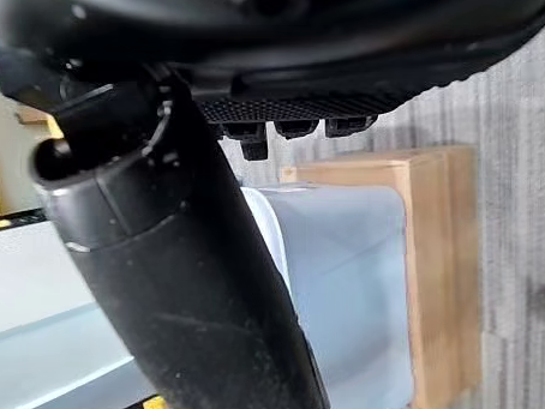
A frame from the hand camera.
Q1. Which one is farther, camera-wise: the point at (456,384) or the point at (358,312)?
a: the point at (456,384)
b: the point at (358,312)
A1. a: the point at (456,384)

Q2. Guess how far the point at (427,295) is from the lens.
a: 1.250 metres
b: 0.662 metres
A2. b: 0.662 metres

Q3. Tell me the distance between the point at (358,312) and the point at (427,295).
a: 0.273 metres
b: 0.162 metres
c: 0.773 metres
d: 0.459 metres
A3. b: 0.162 metres

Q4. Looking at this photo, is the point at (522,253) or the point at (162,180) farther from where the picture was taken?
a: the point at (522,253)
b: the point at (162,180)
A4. a: the point at (522,253)

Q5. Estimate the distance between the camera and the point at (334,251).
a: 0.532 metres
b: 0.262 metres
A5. a: 0.532 metres

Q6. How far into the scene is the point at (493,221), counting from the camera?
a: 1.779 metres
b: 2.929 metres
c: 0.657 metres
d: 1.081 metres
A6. c: 0.657 metres

